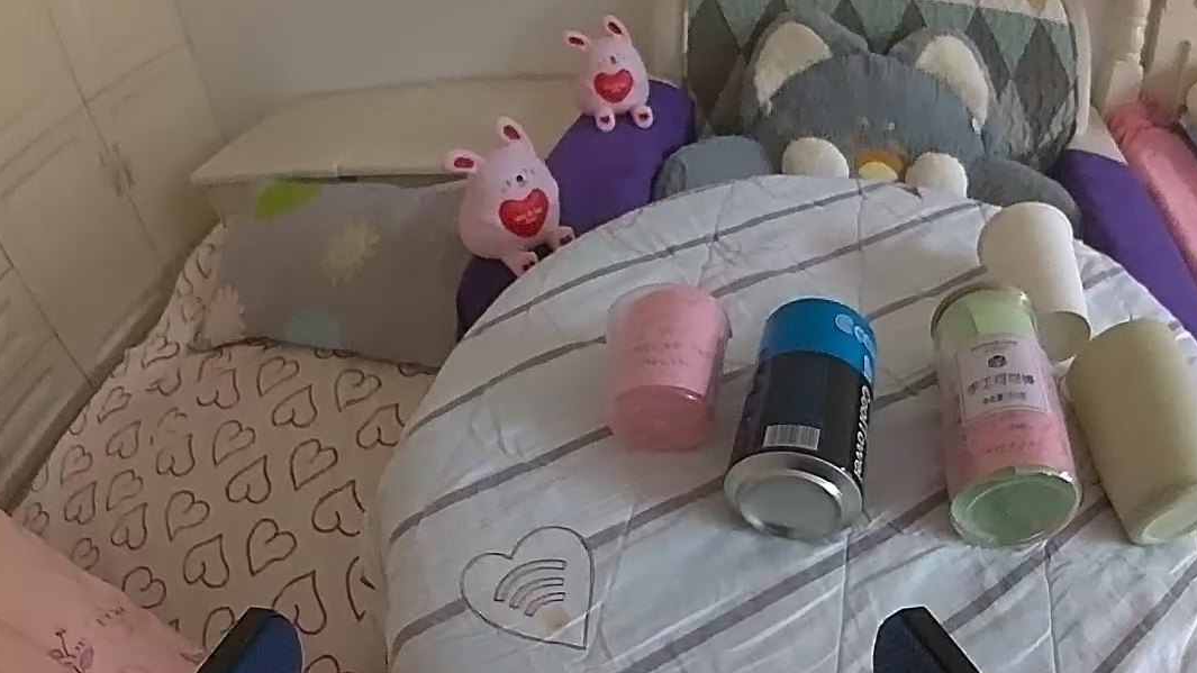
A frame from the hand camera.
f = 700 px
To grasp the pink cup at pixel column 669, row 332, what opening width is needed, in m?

Around 0.056 m, I'd say.

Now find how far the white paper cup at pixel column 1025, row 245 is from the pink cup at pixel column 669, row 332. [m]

roughly 0.244 m

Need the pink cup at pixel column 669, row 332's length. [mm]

Approximately 86 mm.

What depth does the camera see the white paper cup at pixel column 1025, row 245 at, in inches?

I'd say 14.3 in.

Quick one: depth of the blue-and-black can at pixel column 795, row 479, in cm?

28.7 cm from the camera.

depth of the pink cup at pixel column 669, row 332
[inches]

Looks like 13.8 in.

